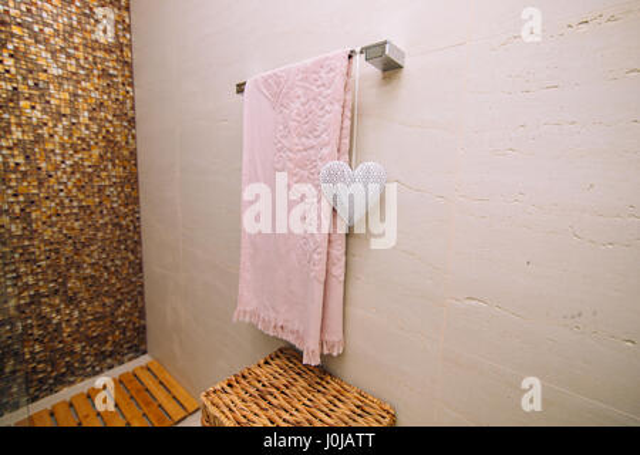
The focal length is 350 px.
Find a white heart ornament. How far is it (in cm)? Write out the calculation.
Location: (353, 188)
Edges: (322, 188), (383, 186)
Size in pixels = sqrt((383 - 322)**2 + (188 - 186)**2) = 61 px
Actual size ~ 10.0 cm
Depth = focal length * actual size / size in pixels = 350 * 10.0 / 61 = 57.4 cm
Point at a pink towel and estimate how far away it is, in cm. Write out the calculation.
Location: (299, 151)
Edges: (302, 63), (305, 361)
Size in pixels = sqrt((305 - 302)**2 + (361 - 63)**2) = 298 px
Actual size ~ 54.4 cm
Depth = focal length * actual size / size in pixels = 350 * 54.4 / 298 = 63.9 cm
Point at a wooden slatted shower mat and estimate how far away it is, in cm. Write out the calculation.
Location: (130, 403)
Edges: (16, 424), (187, 393)
Size in pixels = sqrt((187 - 16)**2 + (424 - 393)**2) = 174 px
Actual size ~ 52.4 cm
Depth = focal length * actual size / size in pixels = 350 * 52.4 / 174 = 105.4 cm
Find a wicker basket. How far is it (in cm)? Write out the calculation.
Location: (290, 398)
Edges: (204, 393), (393, 410)
Size in pixels = sqrt((393 - 204)**2 + (410 - 393)**2) = 190 px
Actual size ~ 33.7 cm
Depth = focal length * actual size / size in pixels = 350 * 33.7 / 190 = 62.1 cm
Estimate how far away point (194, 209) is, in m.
0.980
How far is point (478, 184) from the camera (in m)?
0.521
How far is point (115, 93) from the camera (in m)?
1.108
